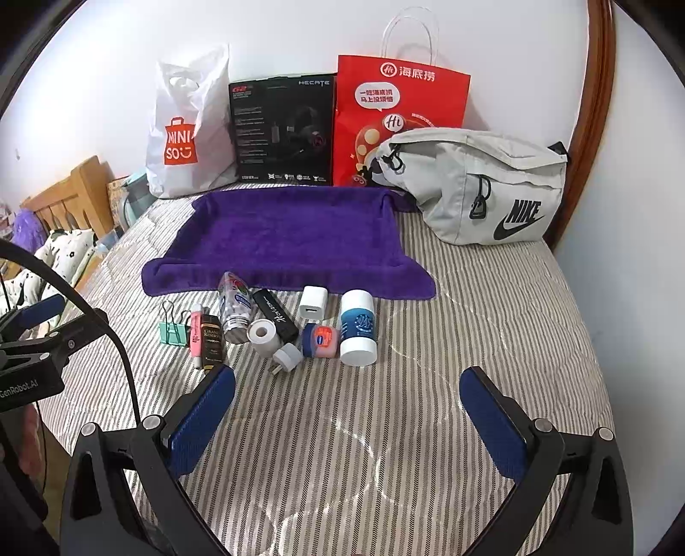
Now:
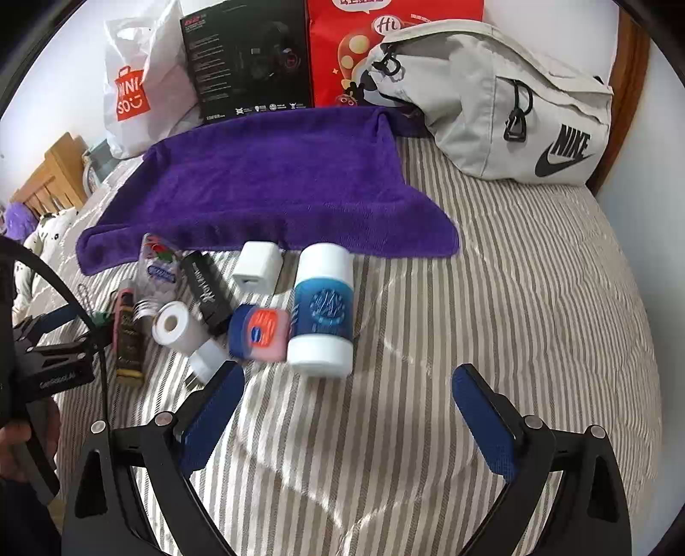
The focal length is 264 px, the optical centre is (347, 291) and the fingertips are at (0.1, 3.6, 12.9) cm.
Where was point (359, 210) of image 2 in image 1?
[376, 271]
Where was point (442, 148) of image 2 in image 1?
[427, 222]
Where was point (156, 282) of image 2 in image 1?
[241, 306]
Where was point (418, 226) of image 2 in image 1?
[411, 281]
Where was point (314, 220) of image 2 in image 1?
[349, 276]
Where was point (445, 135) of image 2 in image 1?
[430, 213]
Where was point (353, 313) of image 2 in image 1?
[374, 329]
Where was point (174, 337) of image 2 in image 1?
[265, 340]
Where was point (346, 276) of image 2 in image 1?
[371, 308]
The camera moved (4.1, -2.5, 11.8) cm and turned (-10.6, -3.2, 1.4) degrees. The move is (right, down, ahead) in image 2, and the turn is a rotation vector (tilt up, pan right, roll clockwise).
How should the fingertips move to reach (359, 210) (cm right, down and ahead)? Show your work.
Same point in image 1: (376, 271)
Lens distortion: small
Without the rotation = (376, 271) rotated by (10.6, 3.2, -1.4) degrees = (391, 219)
Parallax in x = 391 - 359 = 32 px
Pixels from centre = 391 - 347 = 44 px
Depth = (focal length * move right - pixels from centre * move ahead) / parallax = (264 * 4.1 - 44 * 11.8) / 32 = (1082.4 - 519.2) / 32 = 563.2 / 32 = 17.6 cm
Right of the camera = (x - centre x) * depth / focal length = (359 - 347) * 17.6 / 264 = 0.8 cm
Down from the camera = (y - centre y) * depth / focal length = (210 - 291) * 17.6 / 264 = -5.4 cm
Offset = (right, down, depth) - fingertips = (0.8, -5.4, 17.6) - (0.1, 3.6, 12.9) = (0.7, -9.0, 4.7) cm
Between the fingers? no
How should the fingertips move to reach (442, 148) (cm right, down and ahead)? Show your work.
Same point in image 1: (427, 222)
Lens distortion: too large to triangulate
Estimated depth ≈ 25.7 cm
Right of the camera ≈ 10.9 cm
Down from the camera ≈ -16.5 cm
Offset = (right, down, depth) - fingertips = (10.9, -16.5, 25.7) - (0.1, 3.6, 12.9) = (10.8, -20.1, 12.8) cm
Between the fingers? no
